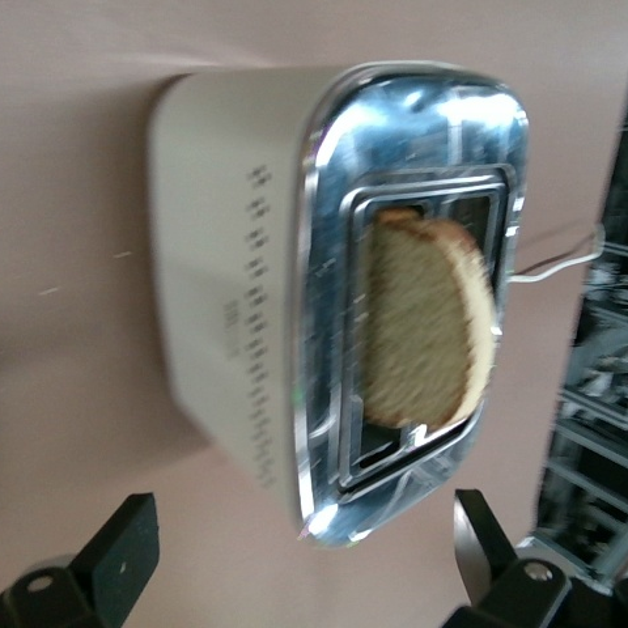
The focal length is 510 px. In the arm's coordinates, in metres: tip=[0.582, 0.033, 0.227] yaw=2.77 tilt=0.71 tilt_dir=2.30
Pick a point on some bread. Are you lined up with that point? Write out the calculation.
Bread: pixel (429, 336)
Going straight down, the gripper lands at: (109, 299)
Offset right in the picture ≈ 0.087 m
Offset up in the picture ≈ 0.021 m (measured in the arm's xy plane; from this camera angle, the point appears below the landing spot)
Picture right, in the arm's axes = (cos(yaw), sin(yaw)) = (cos(2.77), sin(2.77)) = (-0.932, 0.363)
Picture up, in the arm's axes = (-sin(yaw), cos(yaw)) = (-0.363, -0.932)
Move = offset right · picture right + offset up · picture up = 0.087 · (-0.932, 0.363) + 0.021 · (-0.363, -0.932) = (-0.089, 0.012) m
New position = tip + move = (0.582, 0.033) + (-0.089, 0.012) = (0.493, 0.045) m
Length of the move = √((-0.089)² + 0.012²) = 0.090 m
Lined up (within 0.02 m)? 0.090 ≥ 0.02, so no
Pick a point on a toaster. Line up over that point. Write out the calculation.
Toaster: pixel (275, 164)
Going straight down, the gripper lands at: (109, 299)
Offset right in the picture ≈ 0.038 m
Offset up in the picture ≈ 0.095 m
Picture right, in the arm's axes = (cos(yaw), sin(yaw)) = (cos(2.77), sin(2.77)) = (-0.932, 0.363)
Picture up, in the arm's axes = (-sin(yaw), cos(yaw)) = (-0.363, -0.932)
Move = offset right · picture right + offset up · picture up = 0.038 · (-0.932, 0.363) + 0.095 · (-0.363, -0.932) = (-0.070, -0.075) m
New position = tip + move = (0.582, 0.033) + (-0.070, -0.075) = (0.512, -0.042) m
Length of the move = √((-0.070)² + (-0.075)²) = 0.103 m
Lined up before the move (within 0.02 m)? 0.103 ≥ 0.02, so no
